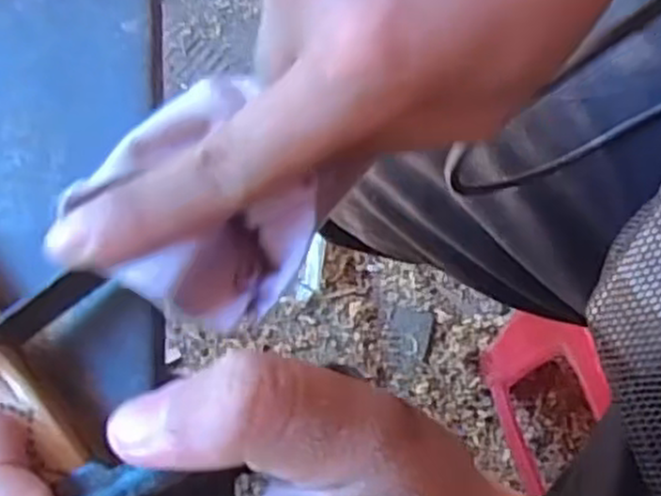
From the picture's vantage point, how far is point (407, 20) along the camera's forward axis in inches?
6.21

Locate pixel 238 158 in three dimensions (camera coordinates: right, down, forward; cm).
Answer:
(-2.1, -2.1, 17.7)

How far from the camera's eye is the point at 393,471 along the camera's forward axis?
154 millimetres

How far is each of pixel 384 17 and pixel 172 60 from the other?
39.55 inches

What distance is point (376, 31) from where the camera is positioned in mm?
157

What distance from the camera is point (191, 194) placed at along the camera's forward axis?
181mm

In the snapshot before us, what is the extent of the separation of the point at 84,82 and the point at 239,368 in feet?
0.418

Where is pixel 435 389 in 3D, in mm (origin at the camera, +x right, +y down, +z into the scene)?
(129, 169, 898)

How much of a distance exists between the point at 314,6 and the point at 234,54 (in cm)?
98.3

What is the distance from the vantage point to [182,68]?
1.098 meters

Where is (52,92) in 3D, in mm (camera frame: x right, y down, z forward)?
(-82, -47, 234)

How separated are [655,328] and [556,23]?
0.671ft

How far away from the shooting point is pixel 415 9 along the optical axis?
0.519 feet

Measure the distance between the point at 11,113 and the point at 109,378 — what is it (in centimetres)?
8.6

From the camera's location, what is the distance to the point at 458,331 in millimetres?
912

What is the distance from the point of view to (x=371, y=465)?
153 millimetres

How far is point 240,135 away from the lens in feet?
0.579
